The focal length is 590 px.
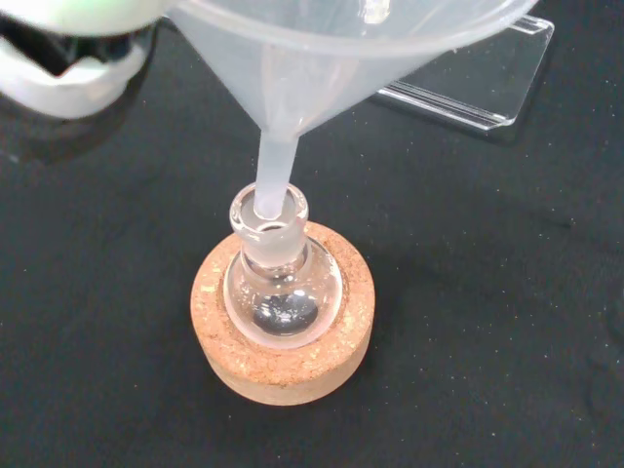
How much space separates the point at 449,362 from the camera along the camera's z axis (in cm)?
26.9

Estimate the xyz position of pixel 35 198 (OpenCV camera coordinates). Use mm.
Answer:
(-146, -19, 314)

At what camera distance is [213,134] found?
0.339 m

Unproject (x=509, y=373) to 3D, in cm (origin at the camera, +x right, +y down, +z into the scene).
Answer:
(8.6, 6.2, 26.6)

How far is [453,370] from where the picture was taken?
0.266 m

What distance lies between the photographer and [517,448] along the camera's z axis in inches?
9.81

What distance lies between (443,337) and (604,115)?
175mm

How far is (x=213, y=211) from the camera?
0.311 meters

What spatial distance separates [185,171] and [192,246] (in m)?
0.049

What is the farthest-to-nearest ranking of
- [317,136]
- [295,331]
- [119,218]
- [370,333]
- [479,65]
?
[479,65] > [317,136] > [119,218] > [370,333] > [295,331]

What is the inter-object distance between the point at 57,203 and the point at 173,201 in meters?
0.060

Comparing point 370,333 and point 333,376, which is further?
point 370,333

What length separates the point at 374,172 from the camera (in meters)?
0.325

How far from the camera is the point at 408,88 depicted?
14.05 inches

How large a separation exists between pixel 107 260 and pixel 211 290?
7.2 centimetres

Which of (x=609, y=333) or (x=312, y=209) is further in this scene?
(x=312, y=209)

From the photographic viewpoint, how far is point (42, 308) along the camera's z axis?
11.06 inches

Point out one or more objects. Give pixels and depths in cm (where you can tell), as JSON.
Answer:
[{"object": "cork ring", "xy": [284, 352]}, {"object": "flask", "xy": [284, 283], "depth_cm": 23.0}, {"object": "funnel", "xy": [322, 58]}]
